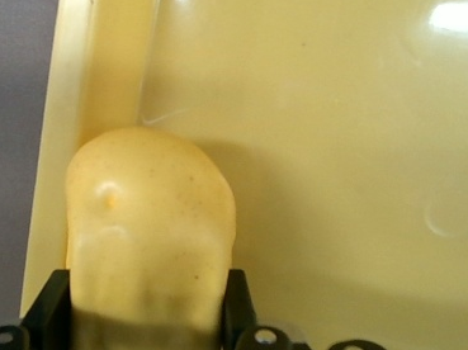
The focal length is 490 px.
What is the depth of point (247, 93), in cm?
18.6
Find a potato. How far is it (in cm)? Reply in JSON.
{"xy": [147, 252], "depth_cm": 13.1}
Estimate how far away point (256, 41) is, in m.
0.18
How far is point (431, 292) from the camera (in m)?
0.17
